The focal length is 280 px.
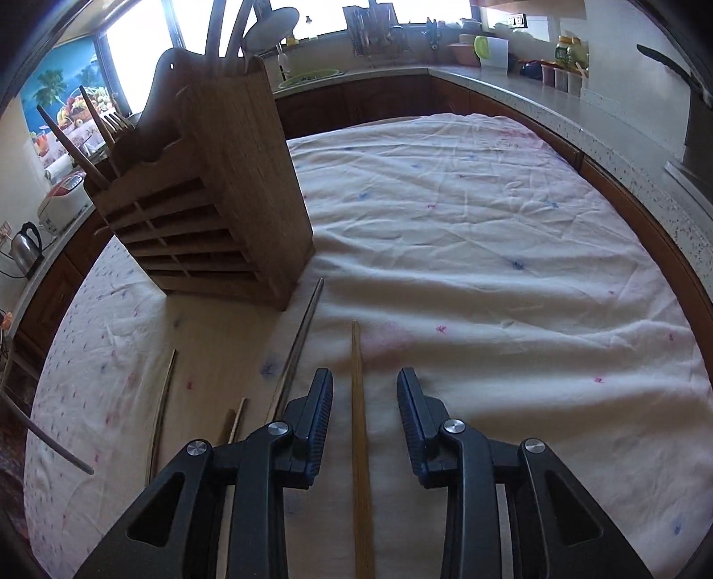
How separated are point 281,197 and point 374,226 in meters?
0.078

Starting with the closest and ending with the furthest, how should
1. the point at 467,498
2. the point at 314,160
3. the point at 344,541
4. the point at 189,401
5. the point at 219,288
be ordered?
the point at 467,498, the point at 344,541, the point at 189,401, the point at 219,288, the point at 314,160

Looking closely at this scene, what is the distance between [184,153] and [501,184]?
0.247m

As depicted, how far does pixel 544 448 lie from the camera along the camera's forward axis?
0.063 m

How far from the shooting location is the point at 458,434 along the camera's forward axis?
7.6 cm

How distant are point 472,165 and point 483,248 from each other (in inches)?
5.37

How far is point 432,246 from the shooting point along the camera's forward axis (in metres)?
0.177

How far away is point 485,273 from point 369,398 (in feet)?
0.330

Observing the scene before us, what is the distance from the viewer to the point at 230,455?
0.231 feet

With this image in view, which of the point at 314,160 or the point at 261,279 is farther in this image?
the point at 314,160

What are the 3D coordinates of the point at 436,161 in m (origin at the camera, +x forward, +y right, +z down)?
(0.256, 0.079, -0.153)

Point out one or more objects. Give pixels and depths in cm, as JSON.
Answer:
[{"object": "wooden chopstick", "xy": [358, 427], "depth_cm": 11.6}, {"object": "metal chopstick", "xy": [298, 348], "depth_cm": 14.7}, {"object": "flowered tablecloth", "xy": [490, 249], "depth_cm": 16.7}, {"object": "holder", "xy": [214, 200], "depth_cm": 10.5}]

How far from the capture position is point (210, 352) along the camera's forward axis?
156 millimetres

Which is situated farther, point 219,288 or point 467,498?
point 219,288

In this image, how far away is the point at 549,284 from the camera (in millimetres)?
141

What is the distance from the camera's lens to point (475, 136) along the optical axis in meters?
0.294

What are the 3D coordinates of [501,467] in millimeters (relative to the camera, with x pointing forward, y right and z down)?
(65, 42, 49)

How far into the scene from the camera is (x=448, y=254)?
17.1 cm
